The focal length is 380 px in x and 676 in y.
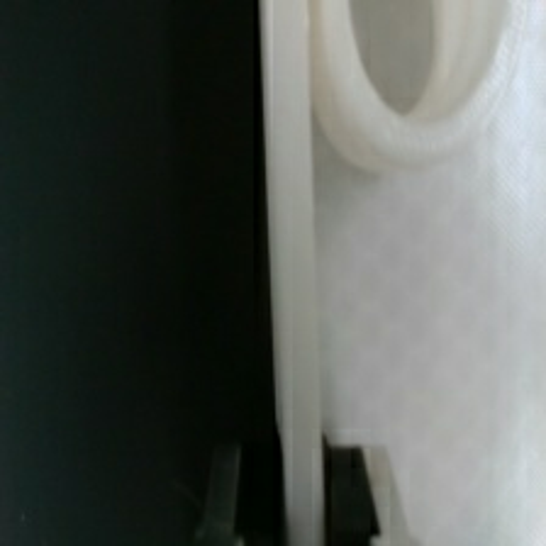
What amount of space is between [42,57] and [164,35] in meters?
0.028

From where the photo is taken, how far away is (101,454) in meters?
0.097

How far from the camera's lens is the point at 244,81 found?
93mm

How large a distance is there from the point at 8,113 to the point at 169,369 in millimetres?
51

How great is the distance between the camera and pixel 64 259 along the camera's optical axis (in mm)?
94

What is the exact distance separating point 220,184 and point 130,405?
3.9cm

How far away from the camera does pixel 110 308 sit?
3.74 inches

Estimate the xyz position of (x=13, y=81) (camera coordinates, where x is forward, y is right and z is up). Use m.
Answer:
(0.090, -0.062, 0.025)

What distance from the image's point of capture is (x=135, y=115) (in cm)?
9.2

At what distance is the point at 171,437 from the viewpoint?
9.8 centimetres

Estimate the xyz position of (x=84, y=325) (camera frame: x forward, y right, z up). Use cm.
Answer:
(9.5, -4.7, -0.8)

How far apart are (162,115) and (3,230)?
41 millimetres

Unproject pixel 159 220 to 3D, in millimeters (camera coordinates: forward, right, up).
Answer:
(94, -29, 7)

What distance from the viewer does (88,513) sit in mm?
98

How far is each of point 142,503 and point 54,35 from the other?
2.65 inches

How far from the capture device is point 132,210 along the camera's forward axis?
0.094m

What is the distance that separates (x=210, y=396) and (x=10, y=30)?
0.221ft

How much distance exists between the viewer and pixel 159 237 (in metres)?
0.094
